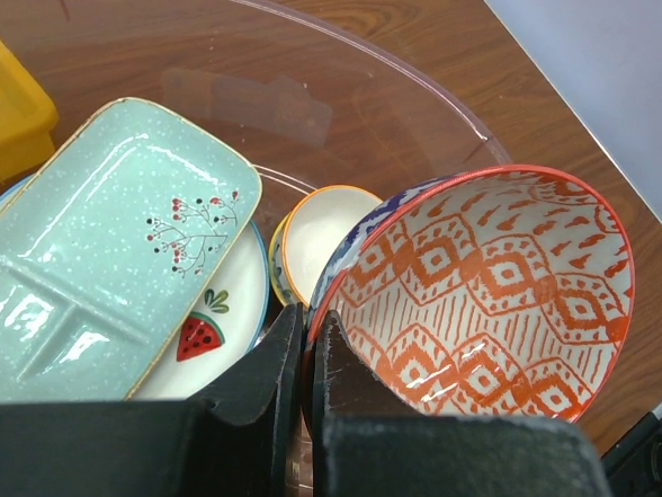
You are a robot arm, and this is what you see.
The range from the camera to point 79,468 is 1.2 inches.
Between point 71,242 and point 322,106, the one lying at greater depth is point 322,106.
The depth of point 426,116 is 12.8 inches.
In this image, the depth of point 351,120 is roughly 14.3 inches.
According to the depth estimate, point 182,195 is 12.9 inches from the camera.
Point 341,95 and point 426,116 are 2.8 inches apart.
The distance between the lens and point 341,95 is 13.7 inches.
